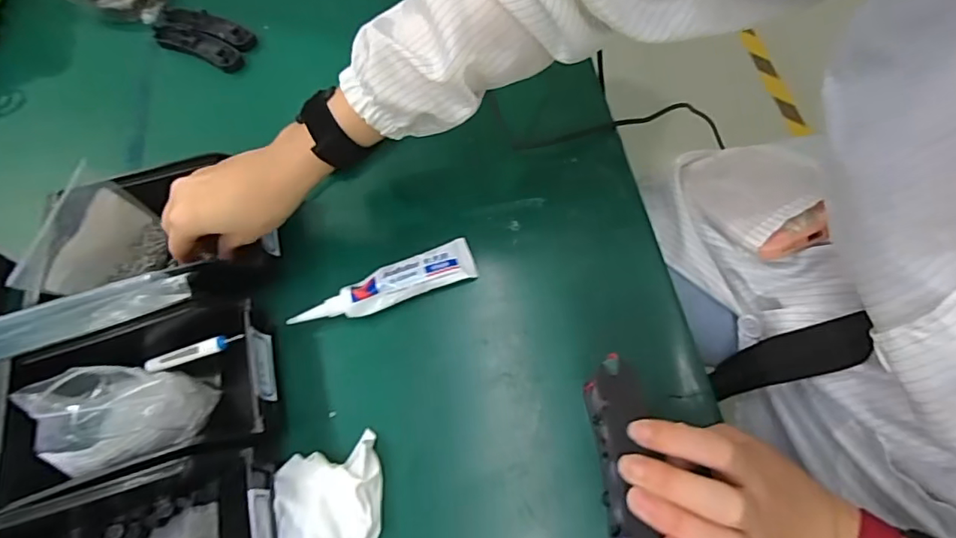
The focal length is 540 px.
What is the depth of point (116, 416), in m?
0.340
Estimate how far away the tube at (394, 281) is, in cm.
44.4
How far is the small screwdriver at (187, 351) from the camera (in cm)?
41.3
